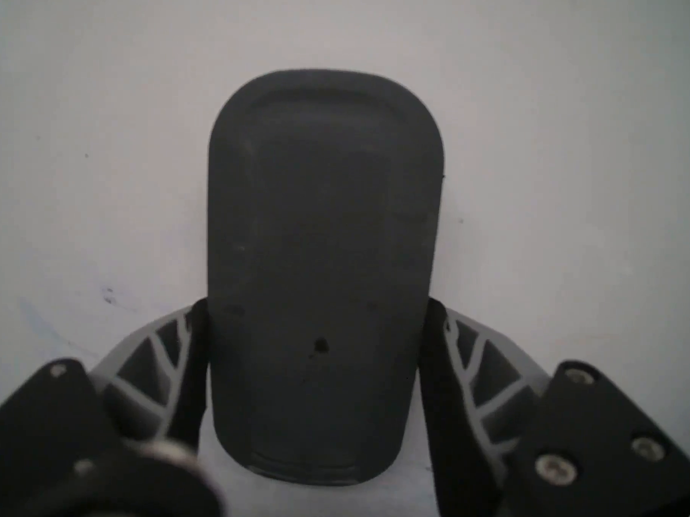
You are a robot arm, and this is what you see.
- range the eraser at (325,271) to the whiteboard at (575,98): 8.7 cm
